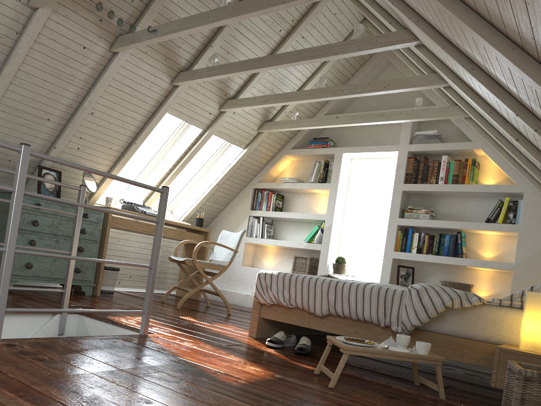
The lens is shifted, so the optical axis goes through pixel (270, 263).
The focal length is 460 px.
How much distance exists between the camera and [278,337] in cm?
279

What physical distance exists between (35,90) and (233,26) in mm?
1578

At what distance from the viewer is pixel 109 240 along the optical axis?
189 inches

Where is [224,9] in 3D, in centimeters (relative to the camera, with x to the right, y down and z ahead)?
(-27, -150, 275)

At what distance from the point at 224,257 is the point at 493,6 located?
11.1 ft

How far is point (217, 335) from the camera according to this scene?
2.88 meters

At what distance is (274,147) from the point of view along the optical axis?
5.23m

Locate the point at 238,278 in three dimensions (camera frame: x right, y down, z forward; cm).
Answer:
(-39, 18, 551)

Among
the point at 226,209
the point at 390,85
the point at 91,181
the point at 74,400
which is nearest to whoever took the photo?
the point at 74,400

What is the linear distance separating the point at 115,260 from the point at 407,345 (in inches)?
141

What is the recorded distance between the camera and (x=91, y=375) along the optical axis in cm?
161

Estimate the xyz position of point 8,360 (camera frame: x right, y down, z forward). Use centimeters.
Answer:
(-93, 34, 165)

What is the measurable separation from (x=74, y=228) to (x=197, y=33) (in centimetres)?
183

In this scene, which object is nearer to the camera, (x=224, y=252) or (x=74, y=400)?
(x=74, y=400)

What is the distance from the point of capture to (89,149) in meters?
4.05

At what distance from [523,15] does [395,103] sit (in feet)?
12.9

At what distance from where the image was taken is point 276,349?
8.84 feet

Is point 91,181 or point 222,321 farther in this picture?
point 91,181

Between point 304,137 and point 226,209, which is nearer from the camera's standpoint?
point 304,137

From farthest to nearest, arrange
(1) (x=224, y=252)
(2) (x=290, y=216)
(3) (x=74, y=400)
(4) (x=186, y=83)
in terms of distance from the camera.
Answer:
(2) (x=290, y=216) > (1) (x=224, y=252) > (4) (x=186, y=83) > (3) (x=74, y=400)

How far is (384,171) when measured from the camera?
4.91 m

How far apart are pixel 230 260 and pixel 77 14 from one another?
2179 millimetres

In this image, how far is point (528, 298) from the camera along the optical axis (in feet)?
6.52
